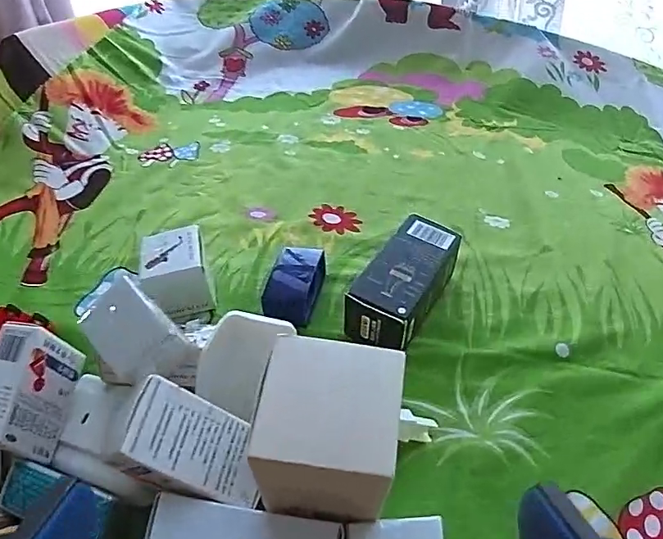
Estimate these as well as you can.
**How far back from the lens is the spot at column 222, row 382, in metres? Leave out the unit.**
0.244

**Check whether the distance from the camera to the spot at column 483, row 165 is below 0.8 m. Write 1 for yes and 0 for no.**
1

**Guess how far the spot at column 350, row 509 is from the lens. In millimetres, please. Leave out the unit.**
180

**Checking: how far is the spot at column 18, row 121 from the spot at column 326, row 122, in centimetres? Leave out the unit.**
30.3

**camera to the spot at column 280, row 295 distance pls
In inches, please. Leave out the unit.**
11.9

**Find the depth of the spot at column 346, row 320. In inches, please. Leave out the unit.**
11.7

